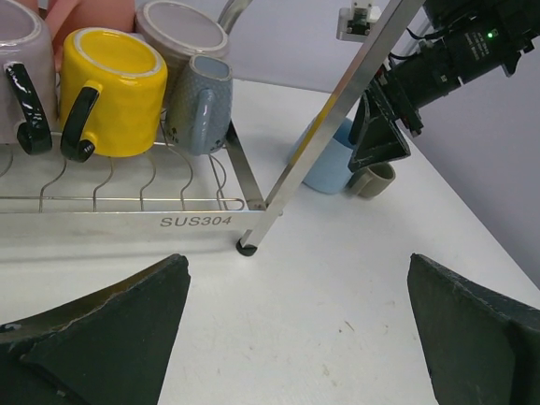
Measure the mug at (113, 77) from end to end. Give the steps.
True size ≈ 11.2 cm
Edges: (112, 156), (114, 31)
Size in the image = √((114 − 112)² + (156 − 31)²) = 125 px
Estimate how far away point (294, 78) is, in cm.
76.3
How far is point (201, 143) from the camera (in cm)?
37.2
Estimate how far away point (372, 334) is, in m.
0.425
